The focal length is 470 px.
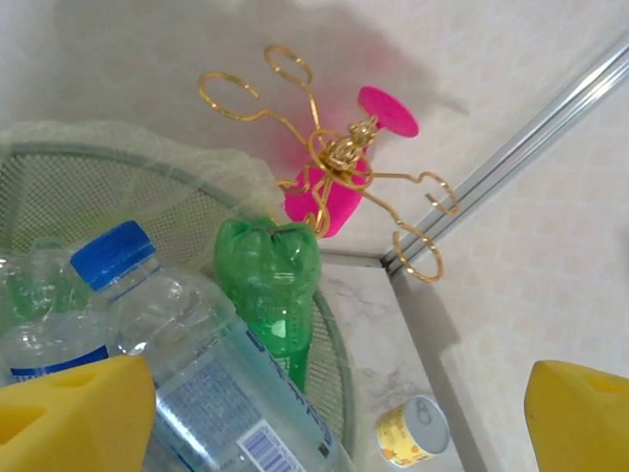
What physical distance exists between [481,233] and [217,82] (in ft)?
1.583

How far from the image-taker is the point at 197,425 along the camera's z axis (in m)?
0.196

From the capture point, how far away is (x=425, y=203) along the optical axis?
2.495 feet

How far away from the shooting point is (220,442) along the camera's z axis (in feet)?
0.649

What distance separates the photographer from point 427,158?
66.7 cm

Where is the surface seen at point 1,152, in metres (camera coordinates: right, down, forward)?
(-0.163, -0.044, 0.252)

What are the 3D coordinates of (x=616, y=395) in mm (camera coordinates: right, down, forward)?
(48, 25, 73)

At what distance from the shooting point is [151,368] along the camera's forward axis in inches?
7.78

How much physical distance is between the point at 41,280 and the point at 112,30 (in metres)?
0.262

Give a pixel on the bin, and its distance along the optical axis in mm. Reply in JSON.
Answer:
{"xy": [71, 147], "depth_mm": 277}

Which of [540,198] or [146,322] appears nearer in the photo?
[146,322]

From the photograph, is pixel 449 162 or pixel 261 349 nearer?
pixel 261 349

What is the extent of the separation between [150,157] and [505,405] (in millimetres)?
619

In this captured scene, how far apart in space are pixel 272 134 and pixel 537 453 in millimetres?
485

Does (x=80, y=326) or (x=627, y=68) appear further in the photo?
(x=627, y=68)

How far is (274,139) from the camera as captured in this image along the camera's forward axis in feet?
1.797

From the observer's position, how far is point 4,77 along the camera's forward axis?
40.2 centimetres

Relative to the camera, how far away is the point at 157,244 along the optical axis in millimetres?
343
